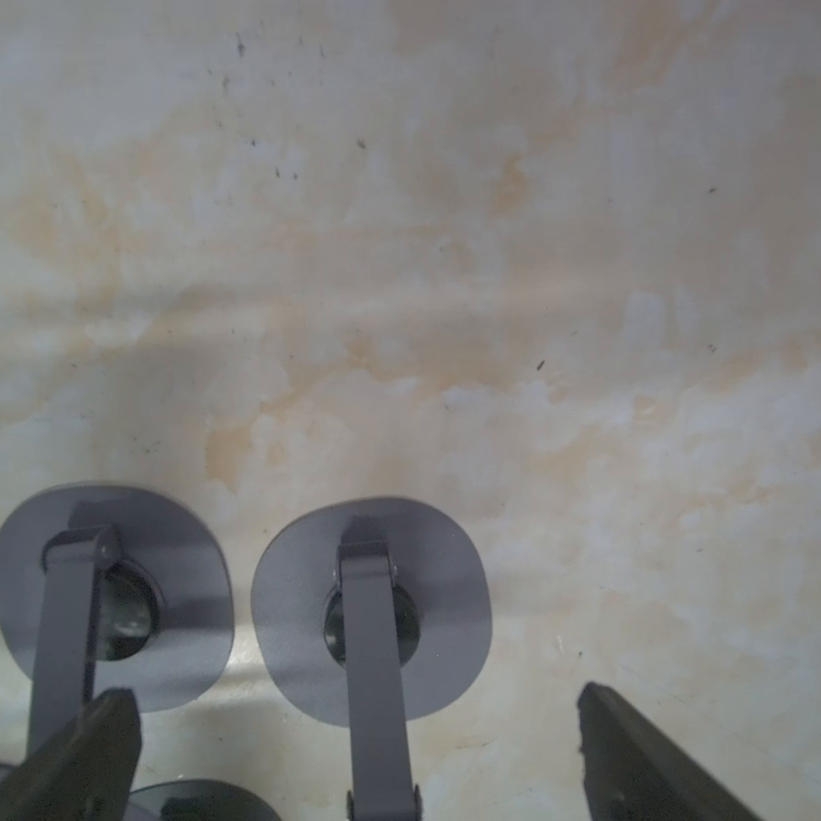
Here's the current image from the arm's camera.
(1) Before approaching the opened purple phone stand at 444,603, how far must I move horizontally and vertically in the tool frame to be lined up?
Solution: Right 2.8 centimeters / down 3.3 centimeters.
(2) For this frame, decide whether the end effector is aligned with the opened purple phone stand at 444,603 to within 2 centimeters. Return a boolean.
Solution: False
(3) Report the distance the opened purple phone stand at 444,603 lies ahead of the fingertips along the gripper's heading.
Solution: ~5.7 centimeters.
